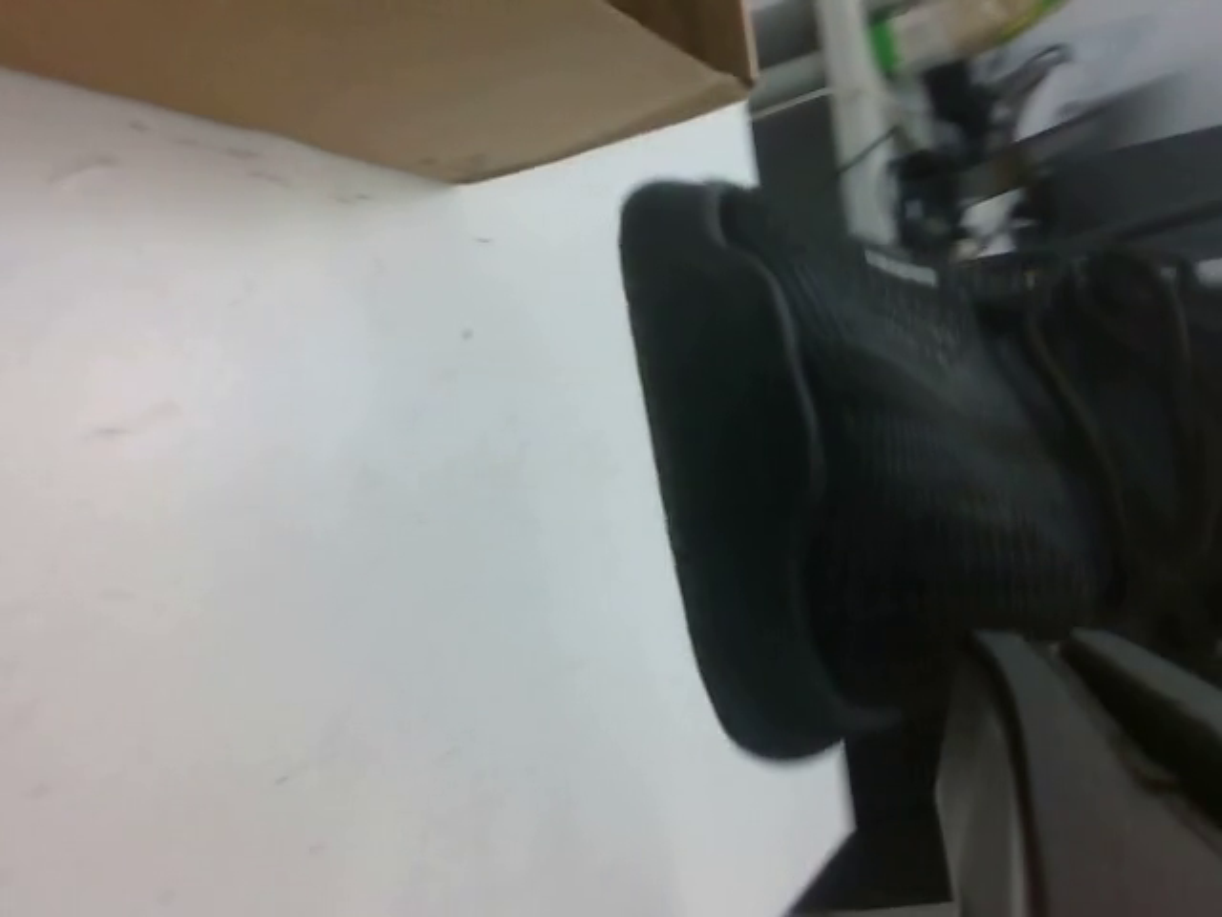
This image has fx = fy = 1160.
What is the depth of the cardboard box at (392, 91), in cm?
36.4
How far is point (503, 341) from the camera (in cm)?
47.9
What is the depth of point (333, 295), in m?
0.386
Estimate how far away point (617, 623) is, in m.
0.536
